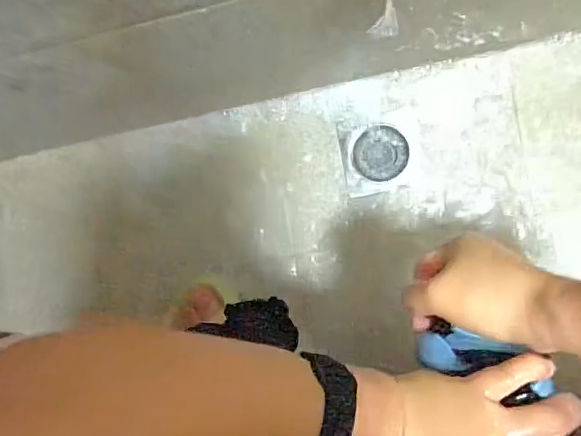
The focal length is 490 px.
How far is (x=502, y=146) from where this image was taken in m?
0.602

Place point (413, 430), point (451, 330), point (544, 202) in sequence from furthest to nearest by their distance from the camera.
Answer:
point (544, 202) → point (451, 330) → point (413, 430)

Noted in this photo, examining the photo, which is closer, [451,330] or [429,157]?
[451,330]

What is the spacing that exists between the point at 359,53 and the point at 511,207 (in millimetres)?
266

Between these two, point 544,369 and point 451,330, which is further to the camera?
point 451,330

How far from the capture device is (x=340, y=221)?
24.87 inches

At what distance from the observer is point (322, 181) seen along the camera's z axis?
0.633 meters

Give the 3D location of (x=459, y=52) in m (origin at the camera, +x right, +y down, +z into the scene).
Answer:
(0.207, -0.203, 0.602)

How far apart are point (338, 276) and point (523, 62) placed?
13.60 inches

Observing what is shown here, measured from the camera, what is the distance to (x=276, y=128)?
0.636 metres

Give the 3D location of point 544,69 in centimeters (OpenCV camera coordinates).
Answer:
(30.6, -17.9, 59.1)

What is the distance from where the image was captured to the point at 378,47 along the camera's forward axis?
61.6 cm

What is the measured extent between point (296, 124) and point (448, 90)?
19.4 cm

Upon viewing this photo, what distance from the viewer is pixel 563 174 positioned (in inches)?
23.14

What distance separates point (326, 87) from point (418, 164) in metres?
0.150

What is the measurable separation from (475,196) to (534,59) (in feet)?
0.587

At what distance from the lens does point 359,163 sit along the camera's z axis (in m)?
0.639

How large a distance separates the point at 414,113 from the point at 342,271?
21.8cm

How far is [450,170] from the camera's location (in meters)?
0.611

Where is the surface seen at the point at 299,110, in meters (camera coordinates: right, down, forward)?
(0.011, -0.137, 0.630)

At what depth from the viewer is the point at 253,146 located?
2.102 feet

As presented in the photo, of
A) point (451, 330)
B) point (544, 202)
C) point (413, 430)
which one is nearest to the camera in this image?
point (413, 430)

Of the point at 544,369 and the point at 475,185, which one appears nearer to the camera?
the point at 544,369
